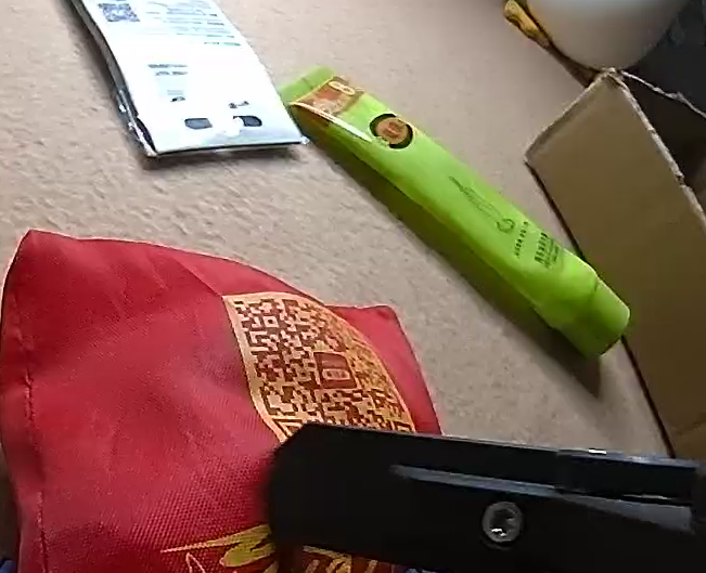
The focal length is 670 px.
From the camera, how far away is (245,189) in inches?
7.98

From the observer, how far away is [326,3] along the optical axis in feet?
1.000

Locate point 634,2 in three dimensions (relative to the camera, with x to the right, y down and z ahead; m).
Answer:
(0.201, -0.198, 0.404)

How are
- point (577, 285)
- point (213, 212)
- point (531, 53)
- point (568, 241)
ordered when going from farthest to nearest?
point (531, 53), point (568, 241), point (577, 285), point (213, 212)

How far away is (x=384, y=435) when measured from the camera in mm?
94

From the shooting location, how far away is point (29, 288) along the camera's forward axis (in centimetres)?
11.8

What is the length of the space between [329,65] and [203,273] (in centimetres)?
17.1

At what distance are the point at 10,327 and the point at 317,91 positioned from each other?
16.2cm

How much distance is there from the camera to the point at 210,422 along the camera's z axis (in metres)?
0.106

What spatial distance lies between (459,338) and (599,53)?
0.328m

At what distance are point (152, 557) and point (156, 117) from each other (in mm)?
141

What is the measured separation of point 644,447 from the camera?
0.851ft

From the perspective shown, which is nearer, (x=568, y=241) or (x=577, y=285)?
(x=577, y=285)

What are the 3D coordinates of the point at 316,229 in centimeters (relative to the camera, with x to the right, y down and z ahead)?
(-1.1, -1.8, 21.0)

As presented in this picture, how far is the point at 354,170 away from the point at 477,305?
0.065 metres

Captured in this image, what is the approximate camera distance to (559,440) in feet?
0.741

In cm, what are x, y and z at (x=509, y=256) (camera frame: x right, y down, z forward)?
(5.7, -1.2, 23.9)

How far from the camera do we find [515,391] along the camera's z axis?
225mm

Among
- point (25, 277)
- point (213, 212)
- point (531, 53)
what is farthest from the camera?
point (531, 53)

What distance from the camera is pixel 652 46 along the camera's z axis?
1.469ft

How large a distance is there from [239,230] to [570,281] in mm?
126

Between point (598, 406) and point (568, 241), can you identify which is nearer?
point (598, 406)

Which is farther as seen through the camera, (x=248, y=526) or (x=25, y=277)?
(x=25, y=277)
